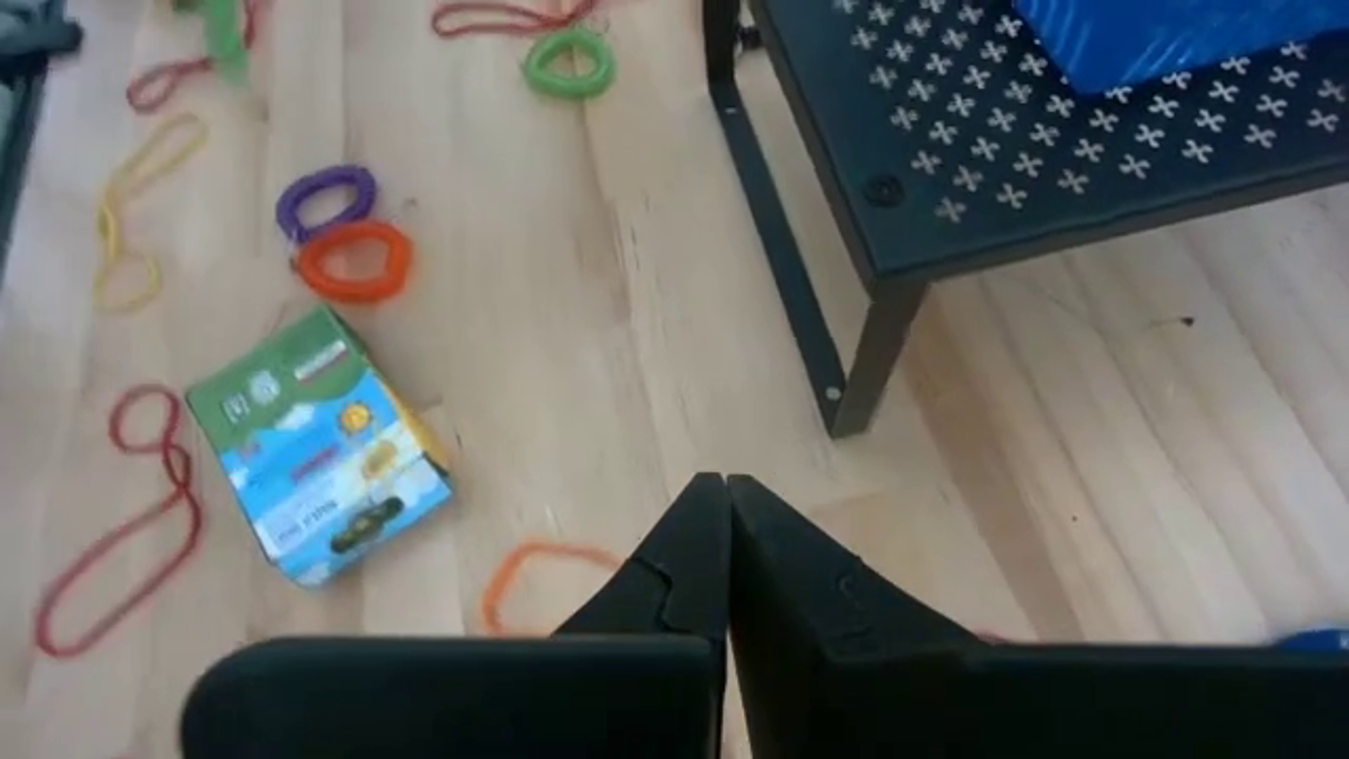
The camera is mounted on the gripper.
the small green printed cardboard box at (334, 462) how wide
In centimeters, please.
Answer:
about 7.4 cm
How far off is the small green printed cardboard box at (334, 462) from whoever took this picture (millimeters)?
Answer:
about 280 mm
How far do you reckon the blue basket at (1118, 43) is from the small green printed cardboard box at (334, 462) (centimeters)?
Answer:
about 29.5 cm
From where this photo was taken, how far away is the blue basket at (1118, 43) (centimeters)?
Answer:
about 16.2 cm
